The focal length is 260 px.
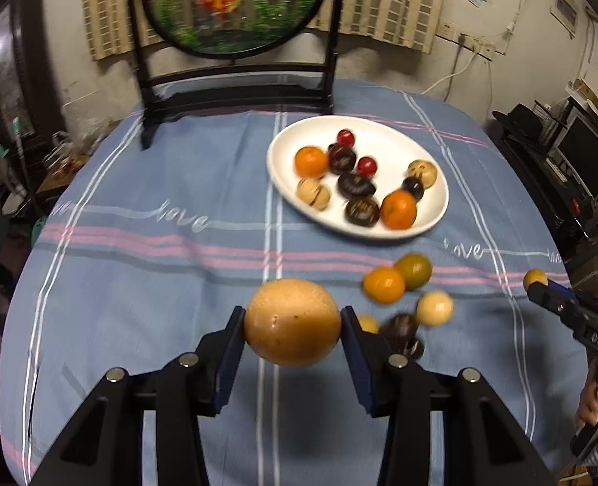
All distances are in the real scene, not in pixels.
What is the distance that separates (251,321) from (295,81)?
0.607m

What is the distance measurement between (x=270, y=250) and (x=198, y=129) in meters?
0.286

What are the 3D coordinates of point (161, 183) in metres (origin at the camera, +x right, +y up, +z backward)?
(-0.196, 0.086, -0.320)

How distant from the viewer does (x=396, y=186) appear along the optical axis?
1.134ft

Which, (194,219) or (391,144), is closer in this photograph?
(194,219)

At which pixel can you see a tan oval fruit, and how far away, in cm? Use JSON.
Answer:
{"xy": [292, 321], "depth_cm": 10.4}

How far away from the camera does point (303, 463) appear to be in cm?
15.4

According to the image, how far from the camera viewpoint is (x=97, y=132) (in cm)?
74.9

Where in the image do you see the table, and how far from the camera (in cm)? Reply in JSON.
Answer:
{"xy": [134, 249], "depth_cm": 25.6}

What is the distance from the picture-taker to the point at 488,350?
215mm

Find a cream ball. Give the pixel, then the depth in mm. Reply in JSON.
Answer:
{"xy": [435, 308], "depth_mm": 221}

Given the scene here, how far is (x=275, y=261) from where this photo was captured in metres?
0.270

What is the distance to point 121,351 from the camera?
191mm

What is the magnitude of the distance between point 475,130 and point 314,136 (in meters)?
0.458

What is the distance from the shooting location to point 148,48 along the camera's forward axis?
733 mm

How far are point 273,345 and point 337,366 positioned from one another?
0.139 meters

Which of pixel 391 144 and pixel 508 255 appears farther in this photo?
pixel 391 144

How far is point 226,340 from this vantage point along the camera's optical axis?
9.0 centimetres

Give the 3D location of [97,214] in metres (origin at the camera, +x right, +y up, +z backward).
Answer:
(-0.285, 0.041, -0.277)
